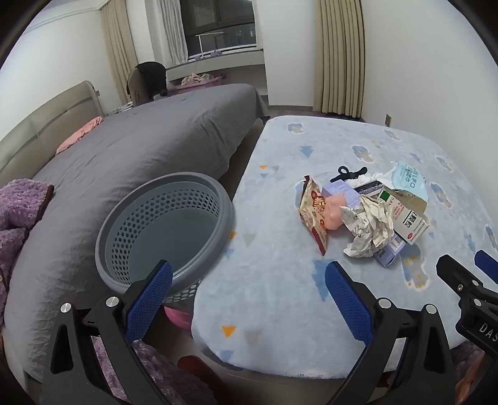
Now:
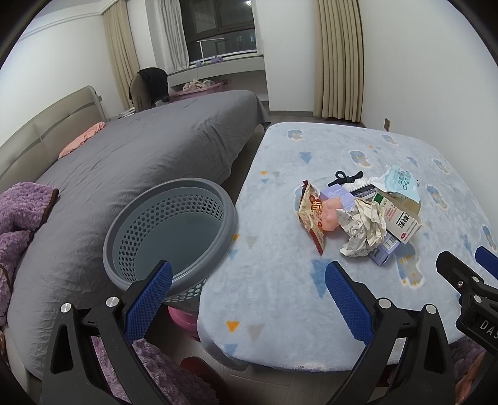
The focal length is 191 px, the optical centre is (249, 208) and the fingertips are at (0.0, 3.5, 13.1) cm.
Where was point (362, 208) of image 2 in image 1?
[368, 206]
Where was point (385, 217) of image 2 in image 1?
[392, 216]
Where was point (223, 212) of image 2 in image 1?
[219, 208]
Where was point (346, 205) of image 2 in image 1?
[350, 202]
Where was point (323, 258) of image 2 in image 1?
[326, 258]
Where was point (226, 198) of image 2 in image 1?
[223, 193]
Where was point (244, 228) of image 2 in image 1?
[241, 225]
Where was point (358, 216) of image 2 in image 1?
[364, 215]
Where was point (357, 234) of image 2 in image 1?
[363, 234]
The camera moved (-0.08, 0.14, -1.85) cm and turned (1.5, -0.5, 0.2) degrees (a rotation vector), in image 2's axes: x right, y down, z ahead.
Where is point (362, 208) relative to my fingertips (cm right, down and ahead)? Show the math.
Match in image 1: (368, 206)
Lens distortion: too large to triangulate
Depth: about 21.1 cm
Right of the camera: about 14.2 cm
Down from the camera: about 0.0 cm
Offset = (right, down, depth) - fingertips = (14.2, 0.0, 21.1) - (0.0, 3.5, 13.1) = (14.2, -3.5, 8.0) cm
Is that point where the fingertips would close? no
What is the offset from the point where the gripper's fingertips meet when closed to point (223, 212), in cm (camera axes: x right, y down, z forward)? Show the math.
Match in image 1: (219, 208)
Lens distortion: small
Without the rotation = (219, 208) rotated by (-1.5, 0.5, -0.2) degrees = (221, 213)
Parallax in x = 221 - 223 = -2 px, too small to triangulate
Depth: about 33.2 cm
Right of the camera = (x - centre x) * depth / focal length = (223 - 249) * 33.2 / 191 = -4.5 cm
Down from the camera = (y - centre y) * depth / focal length = (212 - 208) * 33.2 / 191 = 0.7 cm
Offset = (right, down, depth) - fingertips = (-4.5, 0.7, 33.2) - (0.0, 3.5, 13.1) = (-4.5, -2.8, 20.1) cm
Is that point where the fingertips would close? no
